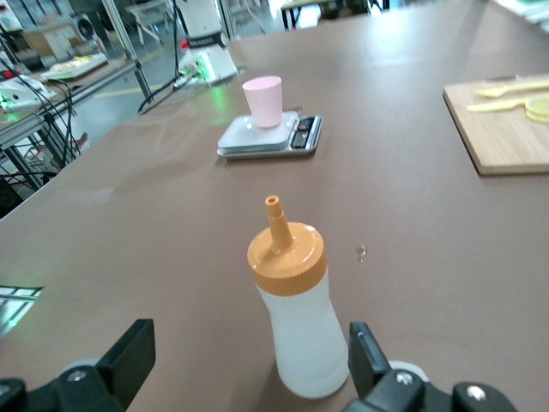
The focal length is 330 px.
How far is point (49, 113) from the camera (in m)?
1.395
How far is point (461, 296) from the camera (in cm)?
34.4
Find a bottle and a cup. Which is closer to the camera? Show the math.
Bottle: at (286, 255), depth ≈ 21.4 cm
Cup: at (262, 90), depth ≈ 61.6 cm
Compare the depths: 21.4 < 61.6
Answer: bottle
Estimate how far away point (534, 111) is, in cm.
55.8
